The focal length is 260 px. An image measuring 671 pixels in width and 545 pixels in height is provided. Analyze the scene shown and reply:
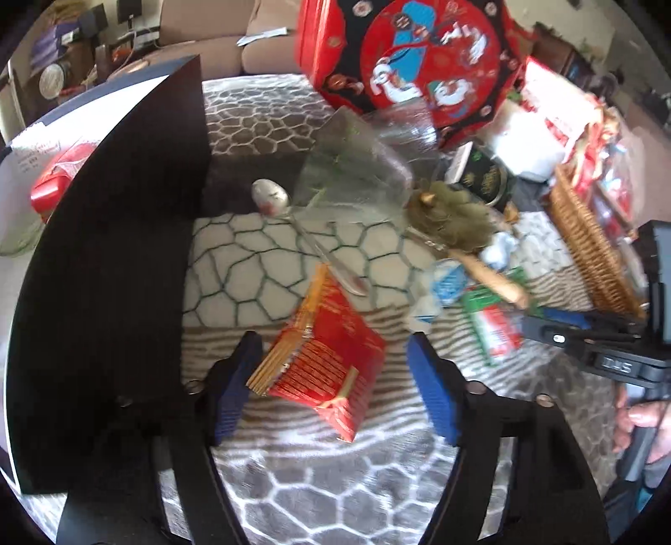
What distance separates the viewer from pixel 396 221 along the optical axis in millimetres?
217

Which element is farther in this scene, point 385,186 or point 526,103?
point 526,103

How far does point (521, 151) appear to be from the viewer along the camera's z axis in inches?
12.16

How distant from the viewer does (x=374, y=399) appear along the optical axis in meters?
0.14

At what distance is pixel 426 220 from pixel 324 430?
0.560ft

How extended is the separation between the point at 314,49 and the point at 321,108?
0.16 m

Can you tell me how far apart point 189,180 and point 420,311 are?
7.68 inches

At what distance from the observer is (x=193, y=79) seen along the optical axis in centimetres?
14.0

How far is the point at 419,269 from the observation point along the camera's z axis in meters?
0.20

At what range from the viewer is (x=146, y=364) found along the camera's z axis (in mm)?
88

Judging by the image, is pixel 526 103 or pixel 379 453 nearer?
pixel 379 453

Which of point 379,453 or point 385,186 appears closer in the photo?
point 379,453

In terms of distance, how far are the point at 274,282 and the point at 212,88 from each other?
0.43m

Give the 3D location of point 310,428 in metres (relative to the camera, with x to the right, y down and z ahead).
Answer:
(-0.013, 0.089, 0.126)

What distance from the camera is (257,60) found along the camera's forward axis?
67.9 cm

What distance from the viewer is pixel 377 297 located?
178 mm

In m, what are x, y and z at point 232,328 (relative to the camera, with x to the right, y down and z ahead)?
(-0.064, 0.037, 0.150)

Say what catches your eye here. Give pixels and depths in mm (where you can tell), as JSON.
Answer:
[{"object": "red packet", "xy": [331, 360]}, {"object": "metal spoon", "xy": [273, 199], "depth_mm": 199}, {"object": "patterned blanket", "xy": [268, 255], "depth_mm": 182}, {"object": "dark upright panel", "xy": [125, 260], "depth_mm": 80}]
